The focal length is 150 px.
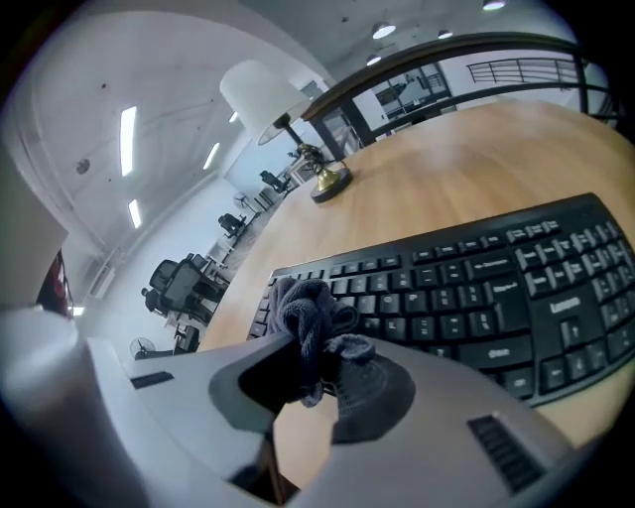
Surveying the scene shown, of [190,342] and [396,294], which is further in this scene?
[190,342]

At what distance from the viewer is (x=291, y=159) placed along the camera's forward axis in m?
4.437

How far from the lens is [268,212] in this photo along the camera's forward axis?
5.137 metres

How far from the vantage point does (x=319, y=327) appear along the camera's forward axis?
82 millimetres

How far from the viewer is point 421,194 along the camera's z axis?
17.4 cm

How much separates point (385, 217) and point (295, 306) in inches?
6.88

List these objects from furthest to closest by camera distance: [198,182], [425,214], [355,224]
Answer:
1. [198,182]
2. [355,224]
3. [425,214]

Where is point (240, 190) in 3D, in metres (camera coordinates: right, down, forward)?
(-3.160, -2.771, 5.480)

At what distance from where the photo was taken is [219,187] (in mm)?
5022

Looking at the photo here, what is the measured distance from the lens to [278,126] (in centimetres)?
27.8

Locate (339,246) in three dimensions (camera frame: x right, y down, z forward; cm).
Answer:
(3.3, -1.5, 21.6)

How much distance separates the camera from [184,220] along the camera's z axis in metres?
4.007

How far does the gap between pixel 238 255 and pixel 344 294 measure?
463.2 centimetres

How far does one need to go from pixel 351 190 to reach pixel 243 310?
0.349m

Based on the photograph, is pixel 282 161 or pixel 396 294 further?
pixel 282 161

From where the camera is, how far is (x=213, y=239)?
4747 millimetres

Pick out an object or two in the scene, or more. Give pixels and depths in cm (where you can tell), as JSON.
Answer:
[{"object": "bunched dark blue cloth", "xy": [306, 320], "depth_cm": 8.1}, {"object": "black keyboard", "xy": [476, 293]}, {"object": "white-shaded lamp", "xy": [273, 94]}]

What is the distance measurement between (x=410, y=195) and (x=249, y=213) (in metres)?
6.698
